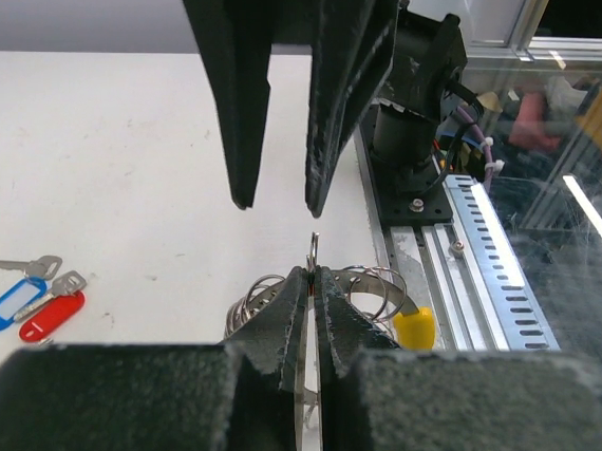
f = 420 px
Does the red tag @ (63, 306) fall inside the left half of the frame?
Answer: yes
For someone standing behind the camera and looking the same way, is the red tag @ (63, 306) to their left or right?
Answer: left
